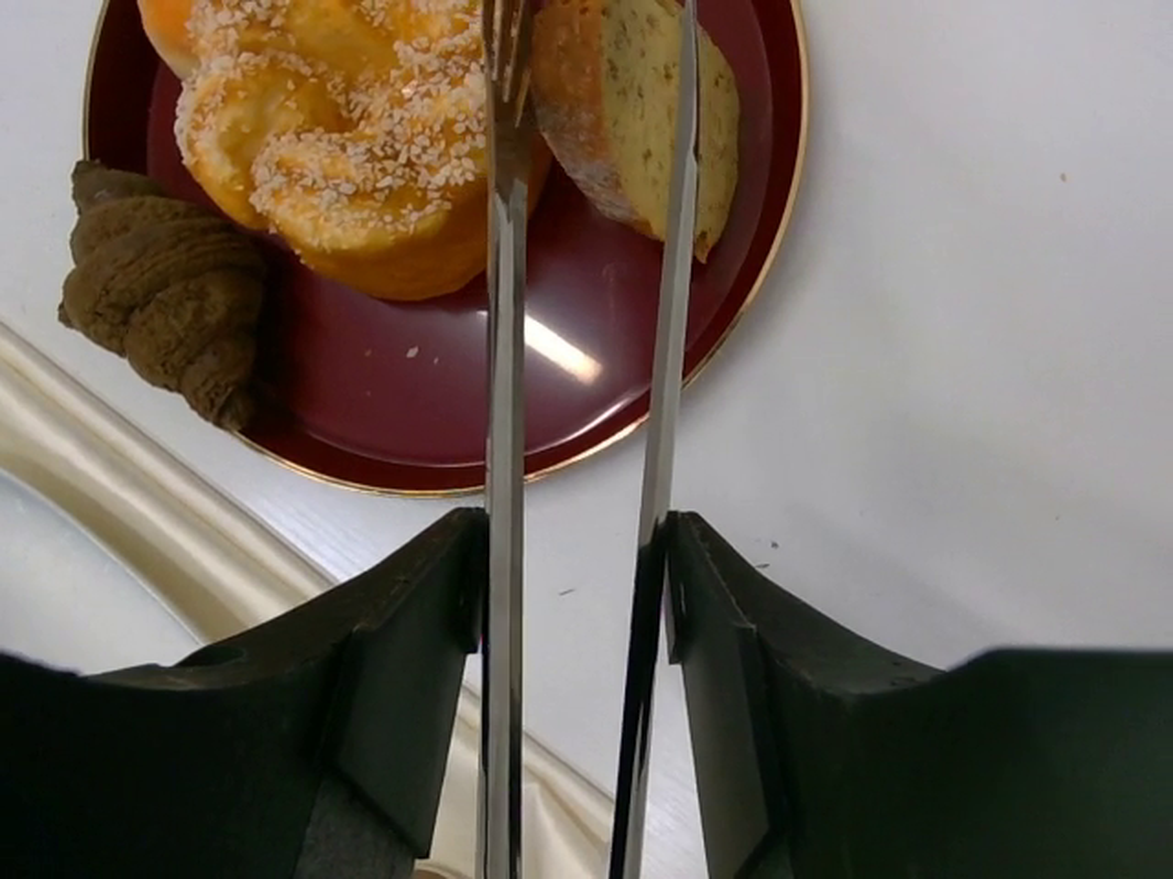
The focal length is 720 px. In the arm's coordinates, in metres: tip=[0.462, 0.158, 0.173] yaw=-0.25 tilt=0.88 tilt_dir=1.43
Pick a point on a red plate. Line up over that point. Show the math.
Red plate: at (459, 394)
Going straight down, the gripper lands at: (639, 482)
Offset right in the picture ~ -0.076 m
Offset up in the picture ~ 0.036 m
Picture right, in the arm's axes = (cos(yaw), sin(yaw)) = (cos(-0.25), sin(-0.25)) = (0.969, -0.247)
Picture up, in the arm's axes = (-sin(yaw), cos(yaw)) = (0.247, 0.969)
Move = offset right * picture right + offset up * picture up = -0.076 * (0.969, -0.247) + 0.036 * (0.247, 0.969) = (-0.065, 0.054) m
Goal = tip + move = (0.462, 0.158) + (-0.065, 0.054) = (0.397, 0.212) m
Distance to move = sqrt((-0.065)**2 + 0.054**2) = 0.085 m
Lined up before moving (within 0.02 m)? 0.085 >= 0.02, so no
